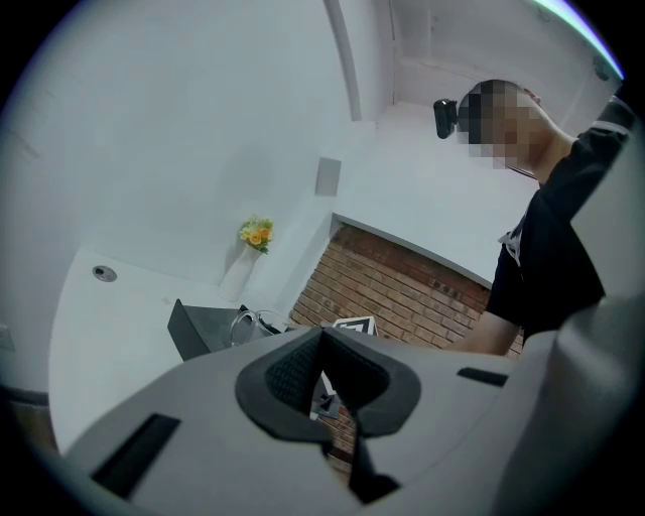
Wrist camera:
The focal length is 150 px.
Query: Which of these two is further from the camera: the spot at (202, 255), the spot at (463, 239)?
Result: the spot at (463, 239)
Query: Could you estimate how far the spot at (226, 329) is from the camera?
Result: 10.7in
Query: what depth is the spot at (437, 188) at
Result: 30.0in
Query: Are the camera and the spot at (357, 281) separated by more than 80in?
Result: no
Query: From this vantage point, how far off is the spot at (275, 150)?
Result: 21.2in
